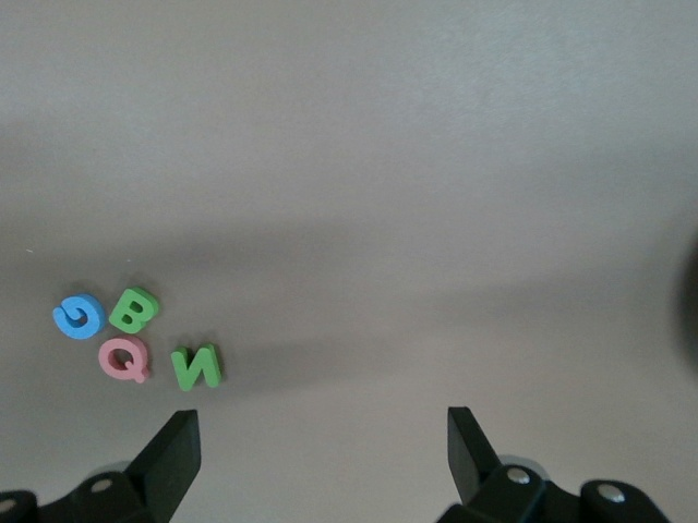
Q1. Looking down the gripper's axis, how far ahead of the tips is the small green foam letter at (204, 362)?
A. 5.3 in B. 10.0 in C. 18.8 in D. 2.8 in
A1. A

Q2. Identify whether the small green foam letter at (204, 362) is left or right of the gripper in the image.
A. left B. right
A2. A

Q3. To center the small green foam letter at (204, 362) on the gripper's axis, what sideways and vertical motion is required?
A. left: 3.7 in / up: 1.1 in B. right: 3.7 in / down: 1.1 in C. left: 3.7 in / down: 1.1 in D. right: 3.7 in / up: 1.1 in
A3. C

